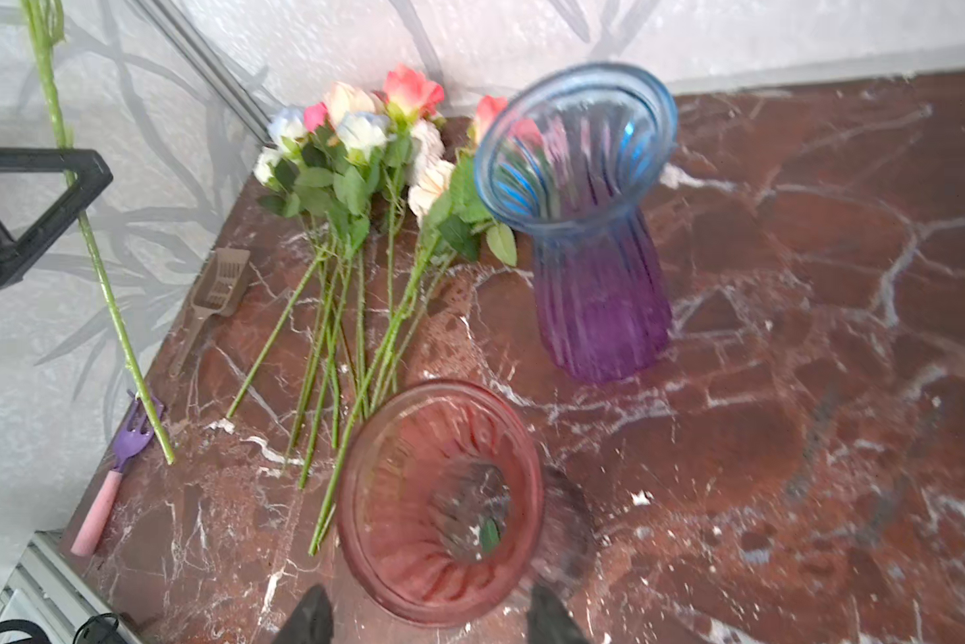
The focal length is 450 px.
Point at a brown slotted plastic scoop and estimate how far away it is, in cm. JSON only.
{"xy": [221, 283], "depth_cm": 70.2}
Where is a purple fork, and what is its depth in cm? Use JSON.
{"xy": [133, 434], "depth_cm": 64.3}
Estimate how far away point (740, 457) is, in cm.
33.3
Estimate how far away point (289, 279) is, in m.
0.637
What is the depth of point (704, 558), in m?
0.320
